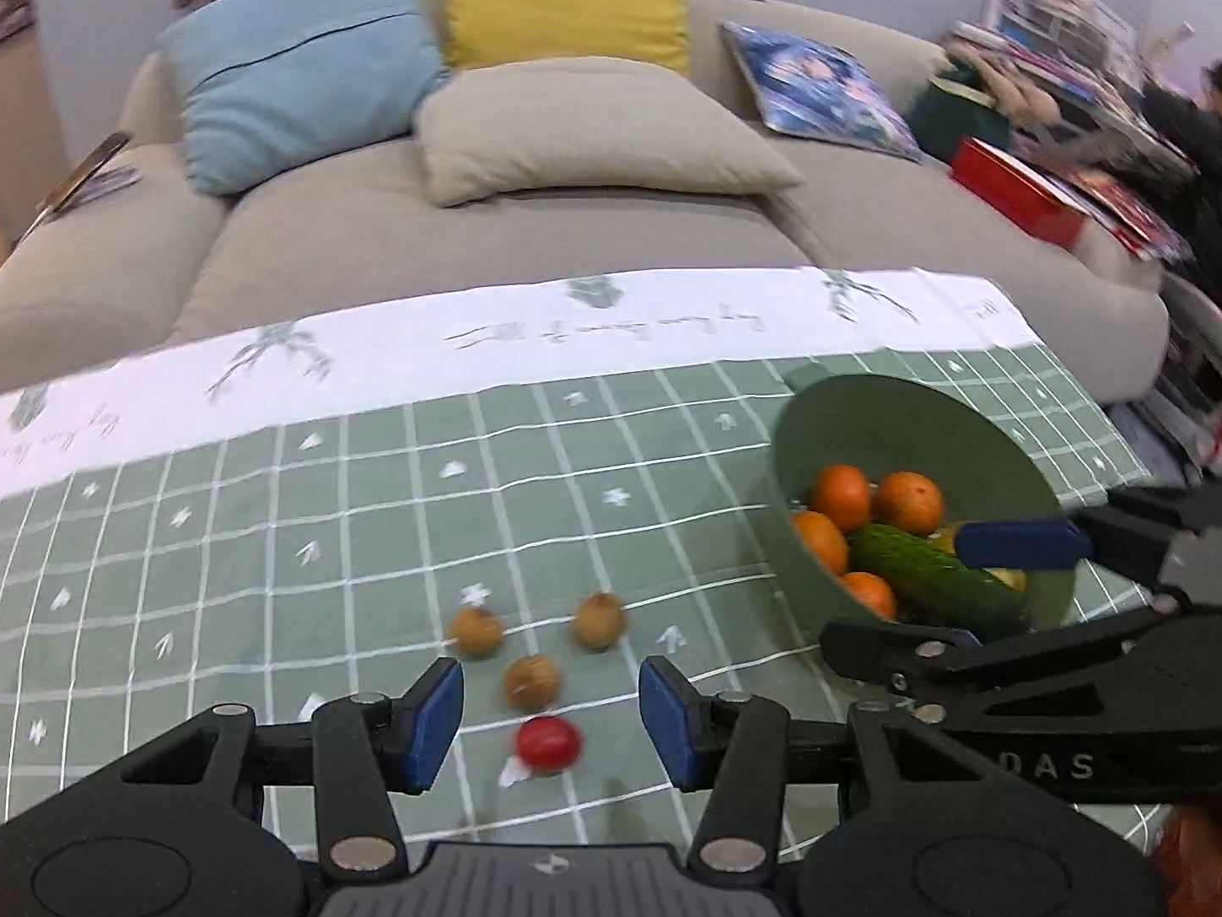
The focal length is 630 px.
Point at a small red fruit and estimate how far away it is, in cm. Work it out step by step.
Location: (548, 743)
Opposite edges: (514, 745), (582, 745)
Size in pixels = 582 − 514 = 68 px
Actual size ≈ 3.1 cm
Distance = focal length × actual size ÷ size in pixels = 630 × 3.1 ÷ 68 = 28.7 cm
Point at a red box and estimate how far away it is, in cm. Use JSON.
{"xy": [1020, 195], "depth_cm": 75.0}
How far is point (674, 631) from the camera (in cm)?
32.5
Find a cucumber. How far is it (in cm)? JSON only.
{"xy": [928, 574], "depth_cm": 26.8}
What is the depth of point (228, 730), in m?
0.084
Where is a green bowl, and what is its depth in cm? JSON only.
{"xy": [843, 397], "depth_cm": 35.0}
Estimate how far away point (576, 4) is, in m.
0.790
